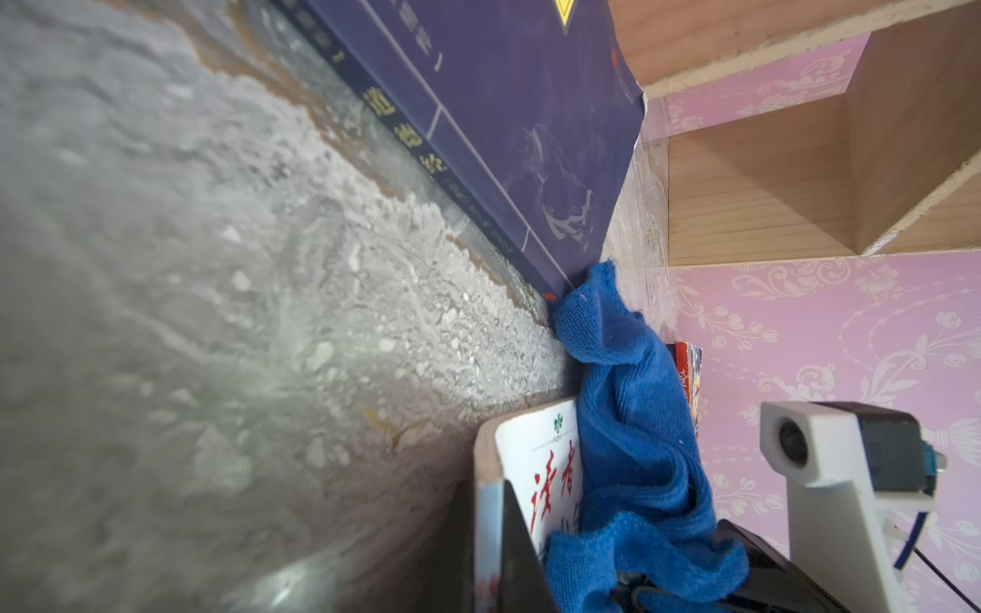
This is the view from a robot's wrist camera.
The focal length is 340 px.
horizontal and vertical gripper correction for the cloth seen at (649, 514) (centimetres; count right and up as positive): (6.9, -5.4)
range to the book seen at (502, 88) from gripper tips (centimetres): 11.0
the cloth depth (from camera) (centimetres): 14.7
